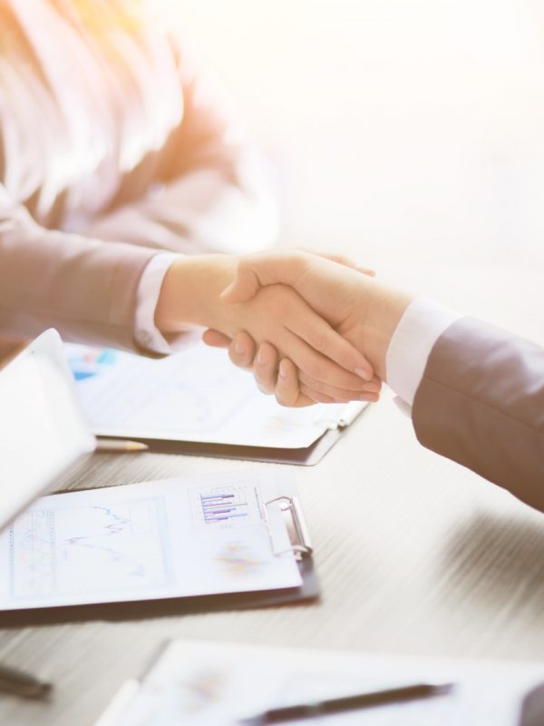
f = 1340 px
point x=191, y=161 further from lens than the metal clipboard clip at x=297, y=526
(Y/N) Y
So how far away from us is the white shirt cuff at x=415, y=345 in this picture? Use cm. About 114.5 cm.
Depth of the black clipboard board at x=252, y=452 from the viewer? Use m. Looks like 1.195 m.
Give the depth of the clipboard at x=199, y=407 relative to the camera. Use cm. Roughly 128.8 cm from the viewpoint.
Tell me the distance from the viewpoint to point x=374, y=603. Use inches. That's 39.4 in.
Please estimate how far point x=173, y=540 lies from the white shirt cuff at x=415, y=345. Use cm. Around 26.7 cm, point to point.
